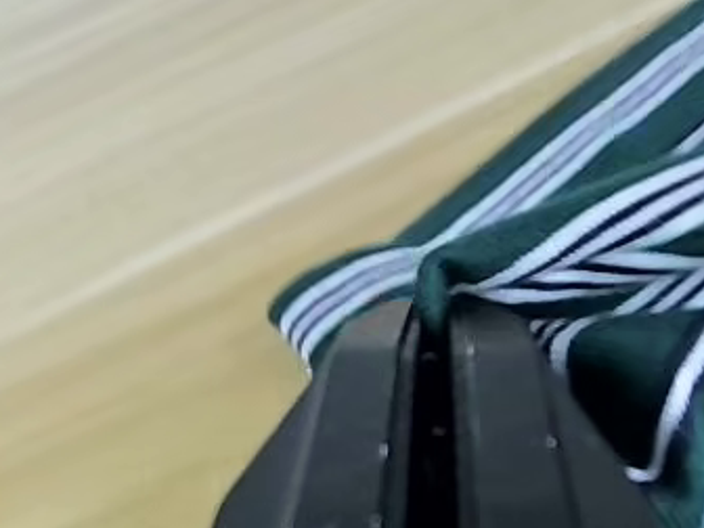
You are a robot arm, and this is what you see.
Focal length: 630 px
Can you tell how far the spot at pixel (99, 338) is from the camera? Answer in a sentence.
In this image, the depth of the spot at pixel (99, 338) is roughly 0.156 m.
How far is the spot at pixel (319, 198) from where the picture was taken? Answer in a sentence.
Seen from the camera, the spot at pixel (319, 198) lies at a depth of 0.161 m.
Which lies at the greater depth: the spot at pixel (619, 332) or the spot at pixel (570, 407)? Answer in a sentence.
Between the spot at pixel (570, 407) and the spot at pixel (619, 332), the one that lies farther from the camera is the spot at pixel (619, 332).
please estimate depth for the spot at pixel (623, 342)
Answer in a sentence.
Seen from the camera, the spot at pixel (623, 342) lies at a depth of 0.090 m.
What's the length of the vector from the spot at pixel (99, 338) to the spot at pixel (319, 198)? Answer in a sentence.
The spot at pixel (99, 338) and the spot at pixel (319, 198) sit about 0.061 m from each other.
Need depth of the spot at pixel (583, 298) from the camera. Answer in a sentence.
The spot at pixel (583, 298) sits 0.093 m from the camera.
Depth estimate for the spot at pixel (688, 451), please. Answer in a sentence.
Along the camera's viewing axis, the spot at pixel (688, 451) is 0.086 m out.
How far is the spot at pixel (688, 451) to the spot at pixel (623, 342)? Answer in a sentence.
The distance from the spot at pixel (688, 451) to the spot at pixel (623, 342) is 0.017 m.
